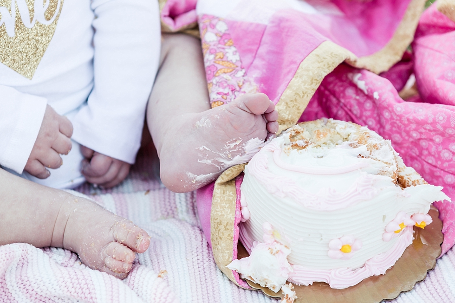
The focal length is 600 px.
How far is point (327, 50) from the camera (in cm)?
56.0
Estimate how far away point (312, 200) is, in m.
0.469
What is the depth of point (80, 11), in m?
0.598
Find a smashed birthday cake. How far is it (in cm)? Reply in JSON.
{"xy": [328, 206], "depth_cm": 46.6}
